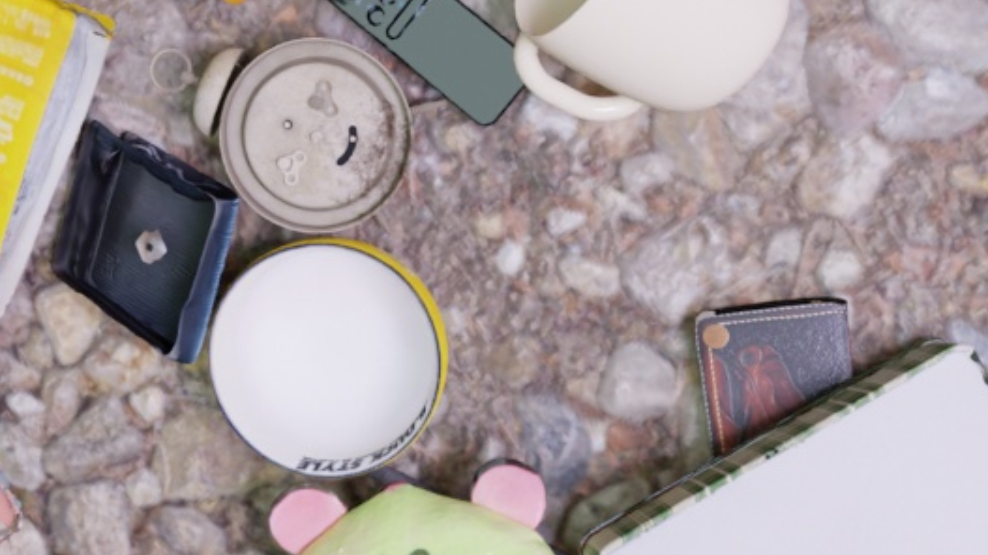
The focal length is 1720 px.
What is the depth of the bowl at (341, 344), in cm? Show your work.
Opposite edges: (205, 351), (447, 351)
Real size: about 12.0 cm
Size in the image = 447 - 205 = 242 px
Depth = focal length * real size / size in the image = 1720 * 12.0 / 242 = 85.3 cm
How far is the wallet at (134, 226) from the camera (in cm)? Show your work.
Opposite edges: (89, 120), (190, 362)
Real size: about 13.2 cm
Size in the image = sqrt((190 - 89)^2 + (362 - 120)^2) = 262 px
Depth = focal length * real size / size in the image = 1720 * 13.2 / 262 = 86.7 cm
